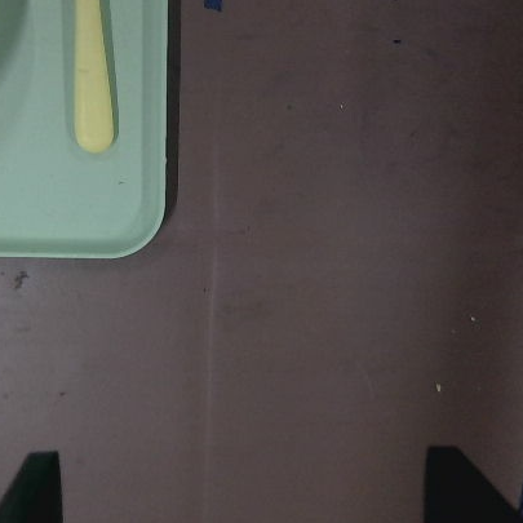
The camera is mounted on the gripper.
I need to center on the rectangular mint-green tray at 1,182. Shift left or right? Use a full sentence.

In the photo, the rectangular mint-green tray at 1,182 is found to the left of the gripper.

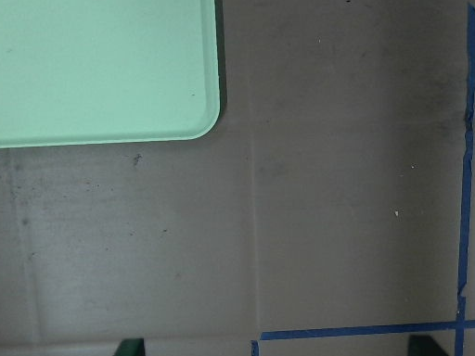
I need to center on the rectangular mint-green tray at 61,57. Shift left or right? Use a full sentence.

In the photo, the rectangular mint-green tray at 61,57 is found to the left of the gripper.

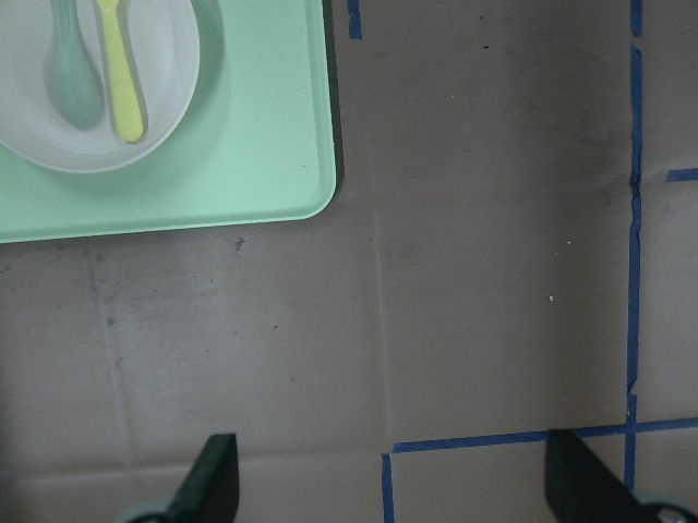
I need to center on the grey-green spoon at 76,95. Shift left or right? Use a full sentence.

In the photo, the grey-green spoon at 76,95 is found to the left of the gripper.

